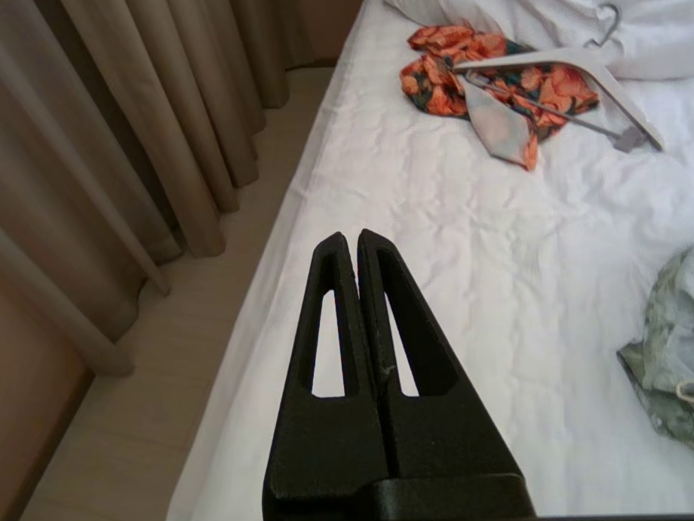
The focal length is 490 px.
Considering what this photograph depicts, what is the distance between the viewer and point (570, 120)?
0.997 meters

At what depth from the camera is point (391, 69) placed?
1178mm

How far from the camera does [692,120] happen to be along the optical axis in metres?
0.953

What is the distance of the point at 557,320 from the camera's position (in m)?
0.733

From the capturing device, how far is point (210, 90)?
156.2 centimetres

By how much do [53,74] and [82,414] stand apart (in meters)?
0.982

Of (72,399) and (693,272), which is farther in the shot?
(72,399)

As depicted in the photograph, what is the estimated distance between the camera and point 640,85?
3.376 feet

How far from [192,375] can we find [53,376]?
429 millimetres

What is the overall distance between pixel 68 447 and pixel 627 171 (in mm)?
1570

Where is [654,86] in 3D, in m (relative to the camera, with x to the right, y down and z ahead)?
(0.610, -0.347, 1.025)

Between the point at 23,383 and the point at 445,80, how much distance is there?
1371mm

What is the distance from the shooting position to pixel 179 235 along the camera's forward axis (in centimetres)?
164.3

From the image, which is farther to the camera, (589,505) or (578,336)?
(578,336)

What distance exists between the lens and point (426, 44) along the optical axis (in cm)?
117.3

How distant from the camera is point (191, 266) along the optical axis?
167.9 centimetres

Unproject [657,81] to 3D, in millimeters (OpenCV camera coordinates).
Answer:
(619, -358, 1031)

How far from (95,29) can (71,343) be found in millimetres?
930

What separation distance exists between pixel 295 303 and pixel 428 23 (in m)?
0.843

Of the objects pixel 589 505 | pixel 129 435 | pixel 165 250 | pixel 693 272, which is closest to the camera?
pixel 589 505

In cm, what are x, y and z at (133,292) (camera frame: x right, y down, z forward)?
(-72.0, 10.8, 158.8)

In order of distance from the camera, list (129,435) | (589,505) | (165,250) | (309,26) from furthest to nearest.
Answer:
(309,26) → (165,250) → (129,435) → (589,505)

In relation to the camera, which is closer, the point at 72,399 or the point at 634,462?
the point at 634,462
